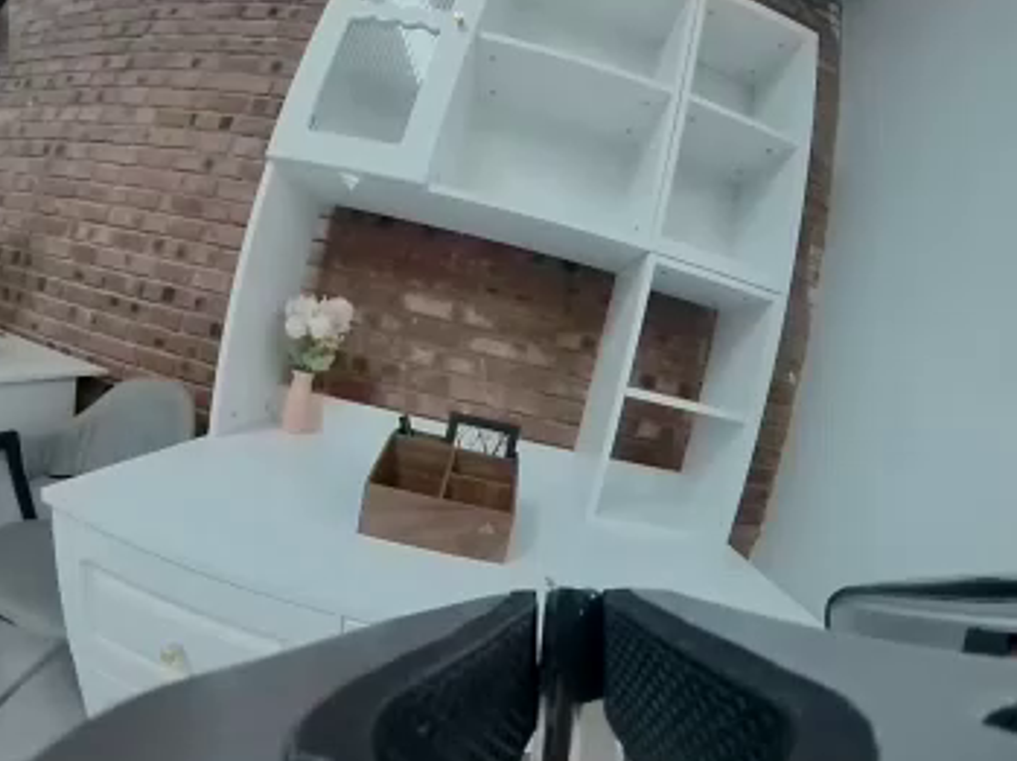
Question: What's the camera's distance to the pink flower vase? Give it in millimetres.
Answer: 836 mm

